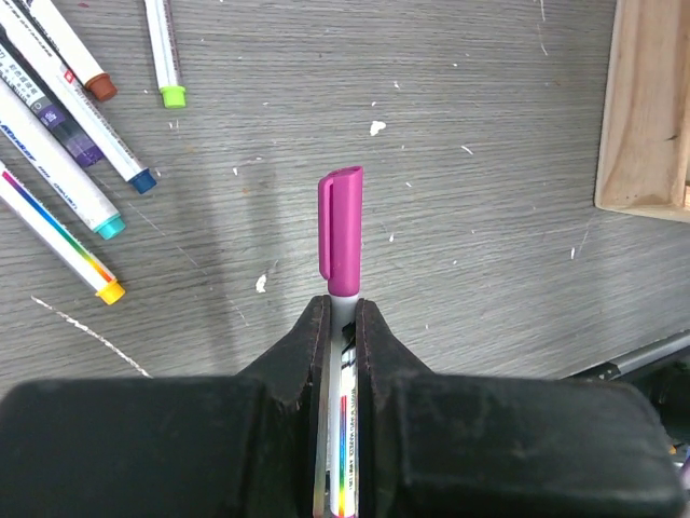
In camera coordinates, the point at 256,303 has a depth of 21.6 cm.
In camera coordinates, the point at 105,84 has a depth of 17.2 cm.
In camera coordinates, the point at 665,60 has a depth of 27.6 cm.
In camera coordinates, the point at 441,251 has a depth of 26.2 cm.
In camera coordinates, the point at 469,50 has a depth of 25.7 cm.
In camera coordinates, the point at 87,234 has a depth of 18.1 cm.
